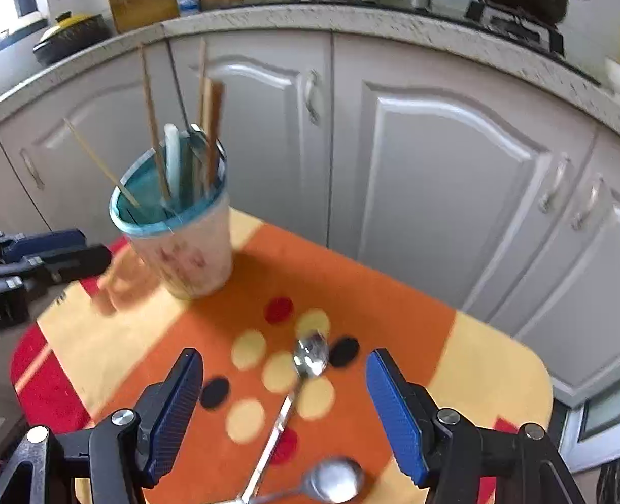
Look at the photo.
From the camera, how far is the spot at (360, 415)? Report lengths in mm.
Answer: 244
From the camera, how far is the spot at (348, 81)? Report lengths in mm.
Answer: 481
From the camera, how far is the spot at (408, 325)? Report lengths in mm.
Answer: 306
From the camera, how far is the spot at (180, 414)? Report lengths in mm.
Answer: 80
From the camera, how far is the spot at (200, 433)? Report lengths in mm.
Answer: 228
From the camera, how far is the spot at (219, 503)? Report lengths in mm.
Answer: 185
